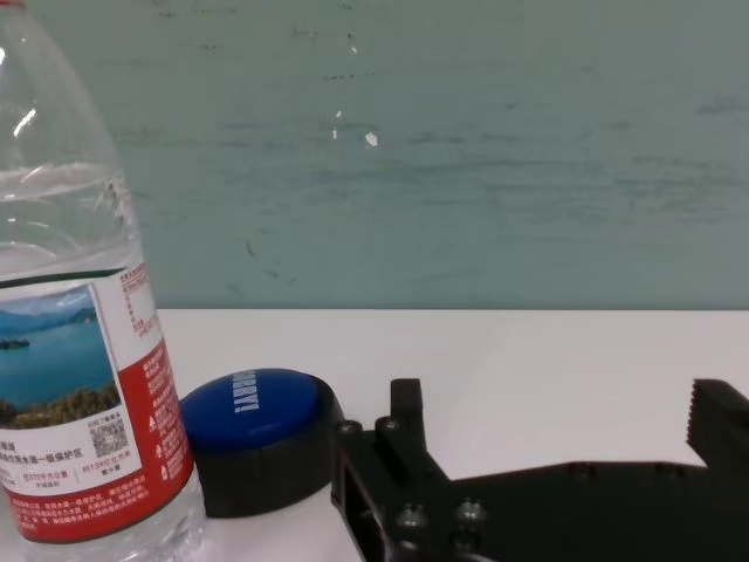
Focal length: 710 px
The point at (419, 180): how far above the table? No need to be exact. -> 9 centimeters
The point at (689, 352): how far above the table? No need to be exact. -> 0 centimeters
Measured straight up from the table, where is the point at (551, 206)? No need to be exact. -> 7 centimeters
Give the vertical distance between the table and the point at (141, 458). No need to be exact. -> 6 centimeters
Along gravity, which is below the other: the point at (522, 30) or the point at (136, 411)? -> the point at (136, 411)
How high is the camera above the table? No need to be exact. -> 18 centimeters
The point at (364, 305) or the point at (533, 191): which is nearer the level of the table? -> the point at (364, 305)
